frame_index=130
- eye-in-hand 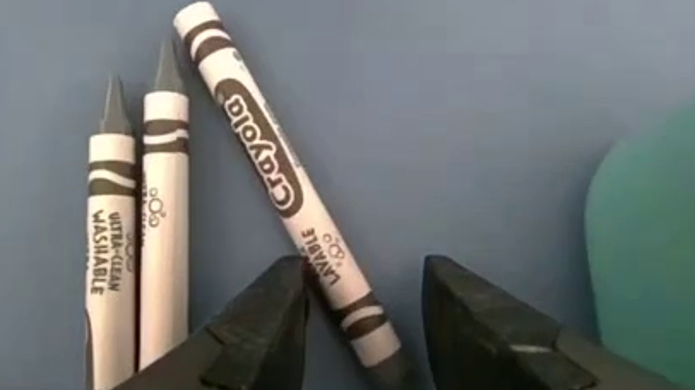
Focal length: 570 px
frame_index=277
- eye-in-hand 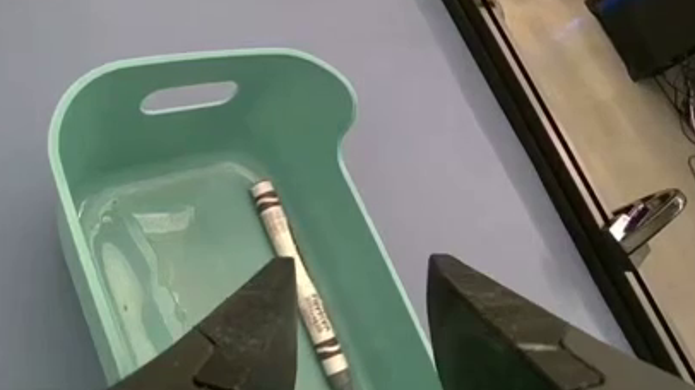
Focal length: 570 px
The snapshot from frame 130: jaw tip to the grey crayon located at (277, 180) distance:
2.7 centimetres
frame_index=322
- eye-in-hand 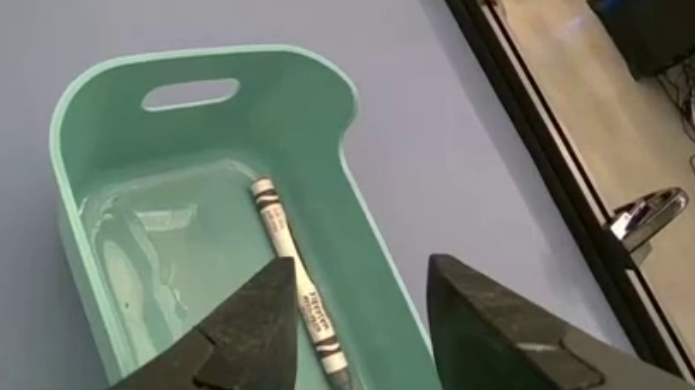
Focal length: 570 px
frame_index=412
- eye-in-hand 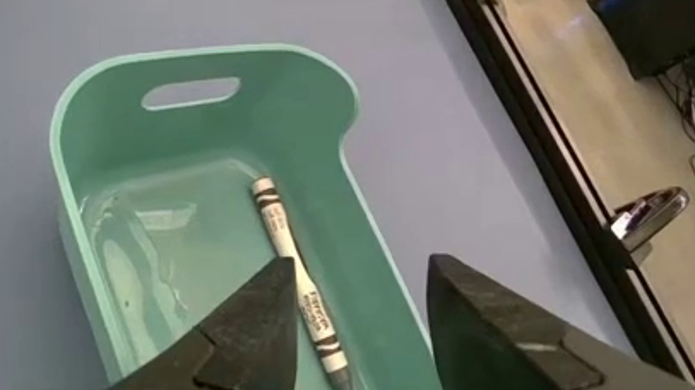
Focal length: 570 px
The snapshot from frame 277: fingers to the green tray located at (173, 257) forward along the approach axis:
8.4 centimetres
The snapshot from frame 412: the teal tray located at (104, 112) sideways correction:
6.9 centimetres to the left
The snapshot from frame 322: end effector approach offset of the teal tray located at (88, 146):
6.6 centimetres
